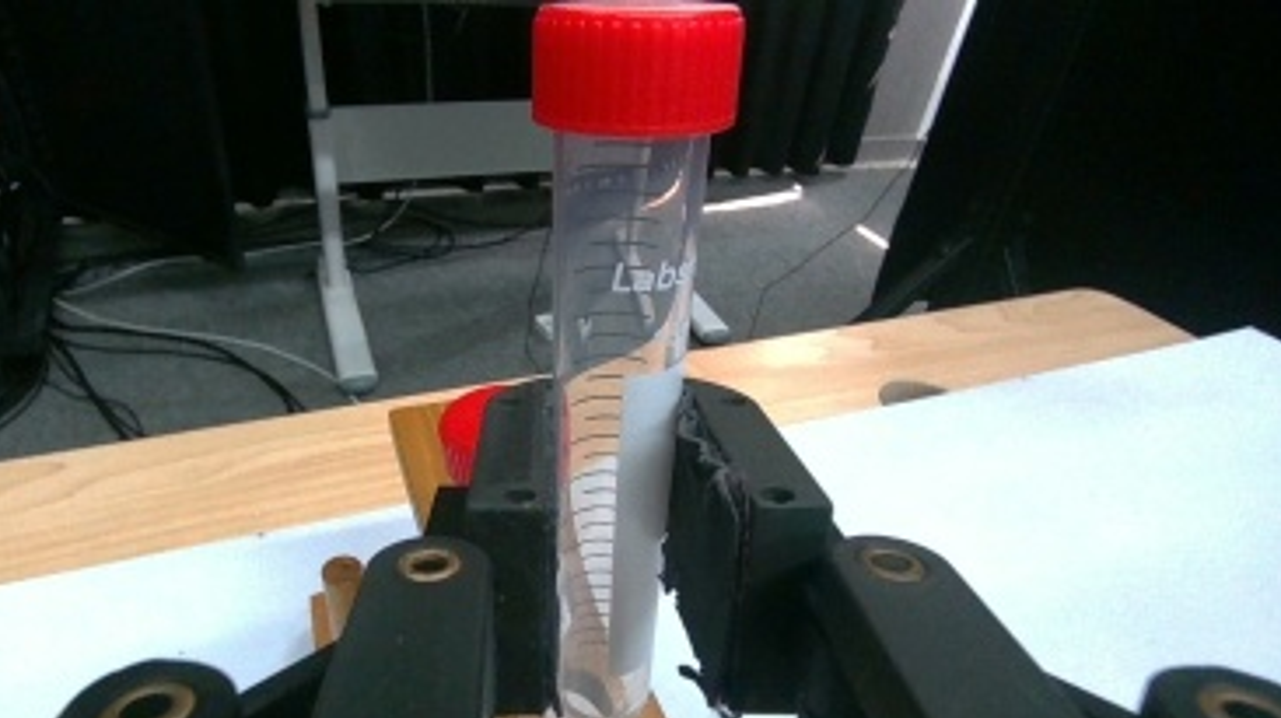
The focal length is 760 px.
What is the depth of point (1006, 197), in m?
1.291
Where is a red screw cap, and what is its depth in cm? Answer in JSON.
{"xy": [638, 64], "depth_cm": 6.7}
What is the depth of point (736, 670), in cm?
7.9
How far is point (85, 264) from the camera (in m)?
1.692
